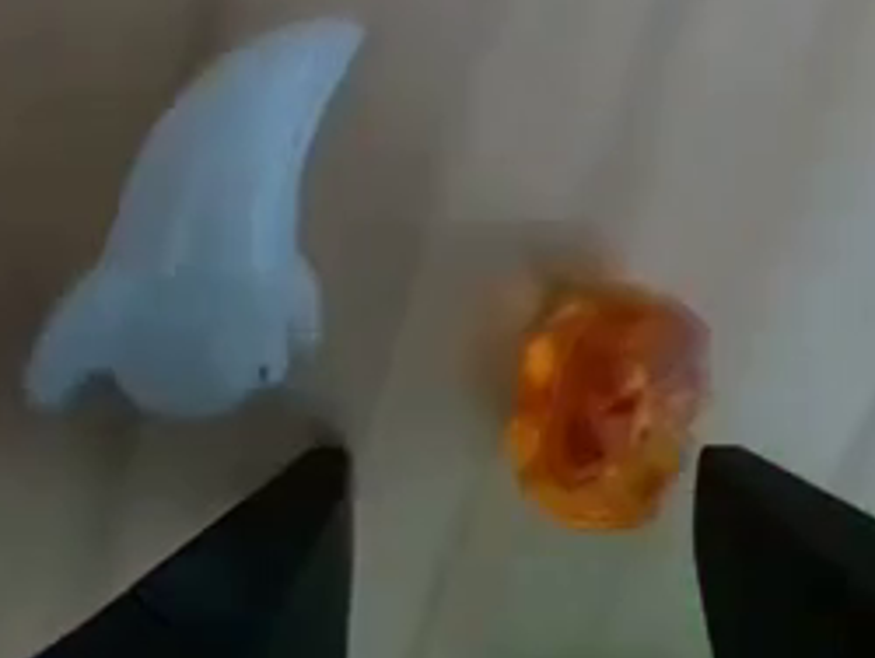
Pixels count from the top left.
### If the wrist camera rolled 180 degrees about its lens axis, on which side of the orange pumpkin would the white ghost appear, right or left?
Right

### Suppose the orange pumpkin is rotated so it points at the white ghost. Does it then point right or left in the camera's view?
Left

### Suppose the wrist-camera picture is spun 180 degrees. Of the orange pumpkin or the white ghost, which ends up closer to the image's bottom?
The white ghost

